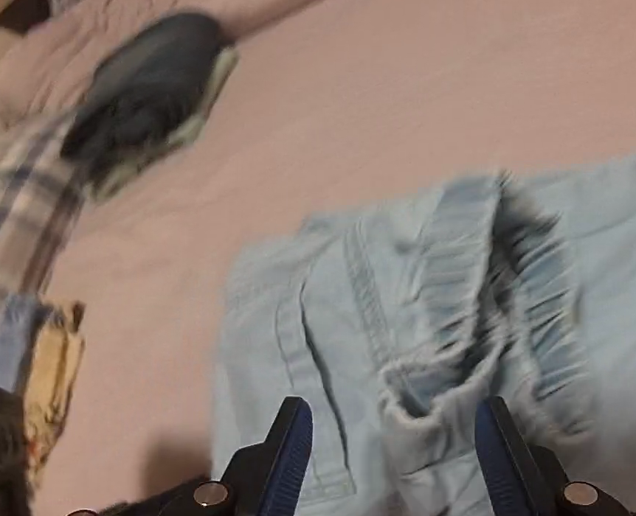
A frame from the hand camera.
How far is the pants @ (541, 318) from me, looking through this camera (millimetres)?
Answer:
139
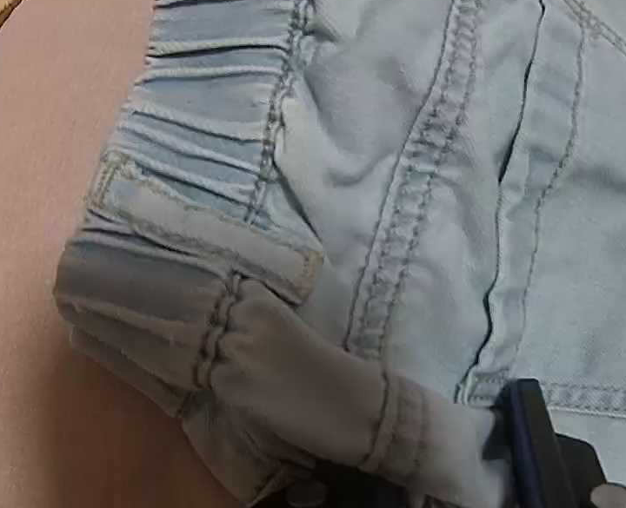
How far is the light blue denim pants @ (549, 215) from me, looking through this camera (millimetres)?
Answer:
116
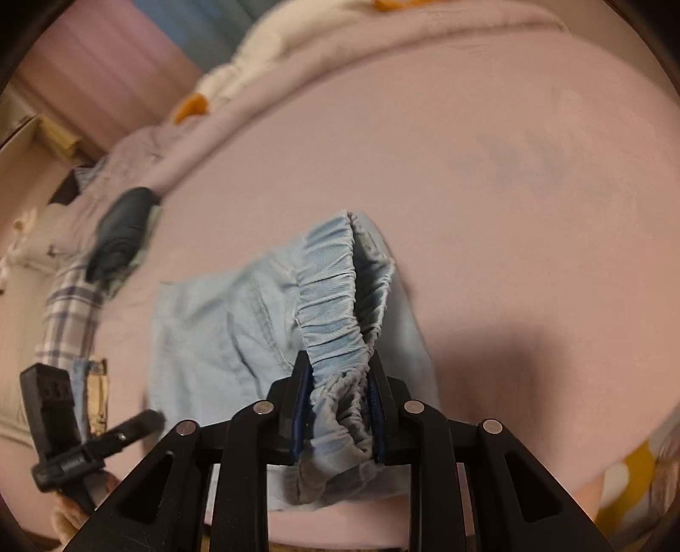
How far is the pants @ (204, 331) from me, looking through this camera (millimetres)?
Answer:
177
